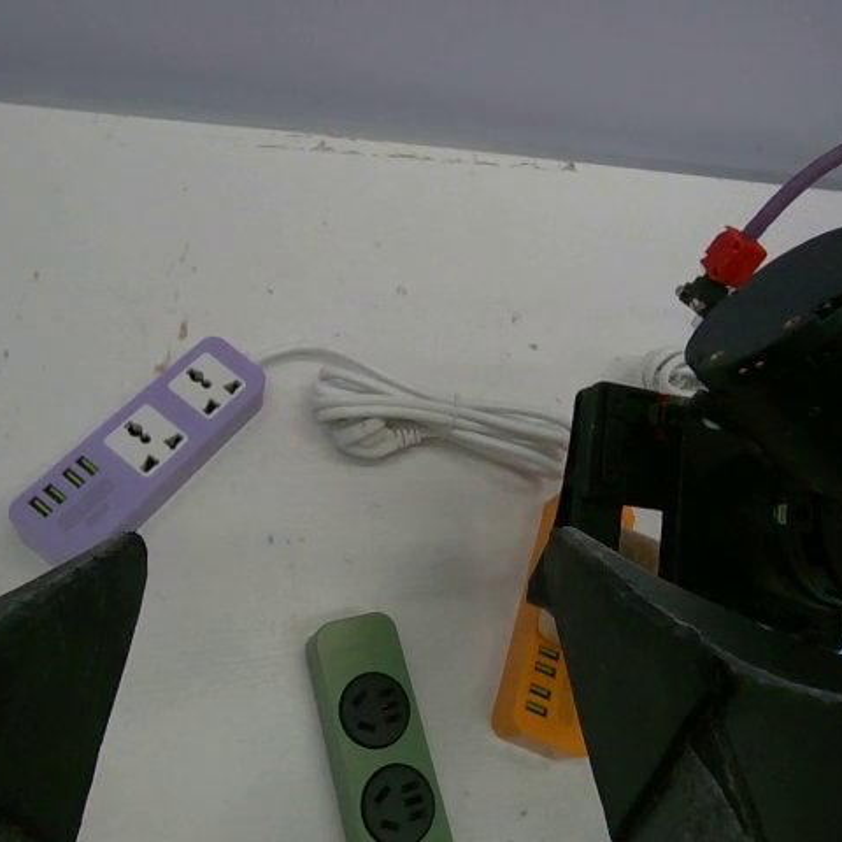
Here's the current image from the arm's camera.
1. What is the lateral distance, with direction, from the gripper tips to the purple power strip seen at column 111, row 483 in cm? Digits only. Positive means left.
13.7
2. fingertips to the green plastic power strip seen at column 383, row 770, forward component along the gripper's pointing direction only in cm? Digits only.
1.5
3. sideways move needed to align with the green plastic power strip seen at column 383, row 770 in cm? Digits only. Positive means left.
-0.7
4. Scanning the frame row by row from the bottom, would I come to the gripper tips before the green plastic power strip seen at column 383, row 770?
no
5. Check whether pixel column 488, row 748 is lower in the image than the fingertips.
yes
